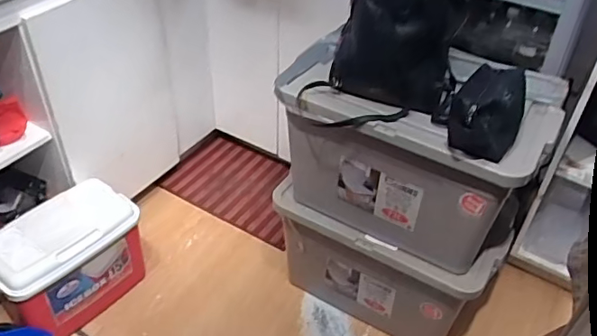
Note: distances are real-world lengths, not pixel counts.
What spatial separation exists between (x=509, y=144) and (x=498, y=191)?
10.2 centimetres

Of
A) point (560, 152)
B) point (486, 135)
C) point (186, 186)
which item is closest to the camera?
point (486, 135)

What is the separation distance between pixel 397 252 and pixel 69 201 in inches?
37.78

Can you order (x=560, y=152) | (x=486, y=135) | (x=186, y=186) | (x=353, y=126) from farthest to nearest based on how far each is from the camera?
(x=186, y=186), (x=560, y=152), (x=353, y=126), (x=486, y=135)

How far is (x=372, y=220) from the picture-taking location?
1.430 m

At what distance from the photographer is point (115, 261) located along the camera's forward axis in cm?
162.8

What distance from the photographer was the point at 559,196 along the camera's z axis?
1.751m

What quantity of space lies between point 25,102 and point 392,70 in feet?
3.455

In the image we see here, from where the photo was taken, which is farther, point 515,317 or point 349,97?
point 515,317

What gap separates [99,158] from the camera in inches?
76.47

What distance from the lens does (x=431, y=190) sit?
4.090 ft

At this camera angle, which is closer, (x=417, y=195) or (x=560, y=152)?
(x=417, y=195)

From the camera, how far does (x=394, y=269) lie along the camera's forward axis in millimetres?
1470

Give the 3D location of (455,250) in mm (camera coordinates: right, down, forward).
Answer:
(381, 200, 1319)

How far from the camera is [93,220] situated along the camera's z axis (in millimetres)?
1565

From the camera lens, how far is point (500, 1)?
4.823 feet

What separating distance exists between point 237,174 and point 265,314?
27.19 inches

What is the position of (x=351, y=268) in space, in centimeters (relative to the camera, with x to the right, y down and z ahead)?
(15.1, 28.7, 155.5)

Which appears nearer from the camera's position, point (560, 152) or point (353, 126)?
point (353, 126)

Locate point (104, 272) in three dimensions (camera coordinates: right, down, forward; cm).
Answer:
(-57.0, 30.5, 159.7)

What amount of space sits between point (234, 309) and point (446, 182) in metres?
0.857

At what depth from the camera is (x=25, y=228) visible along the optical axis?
1.527m

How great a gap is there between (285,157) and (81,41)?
0.895 meters
